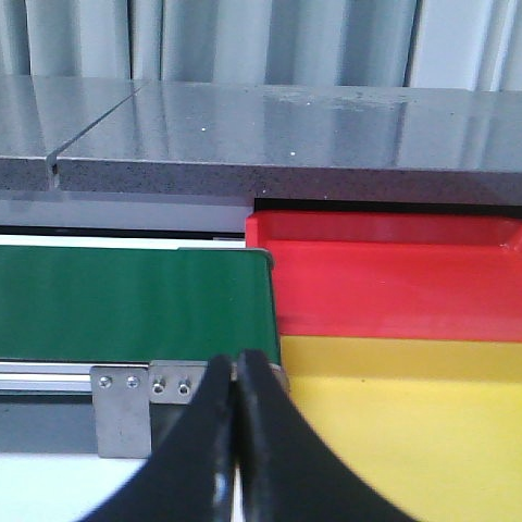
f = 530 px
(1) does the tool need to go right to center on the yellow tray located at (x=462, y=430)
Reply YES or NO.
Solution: YES
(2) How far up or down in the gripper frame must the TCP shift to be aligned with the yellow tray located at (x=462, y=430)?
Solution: 16.6 cm down
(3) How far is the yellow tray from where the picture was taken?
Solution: 35.6 cm
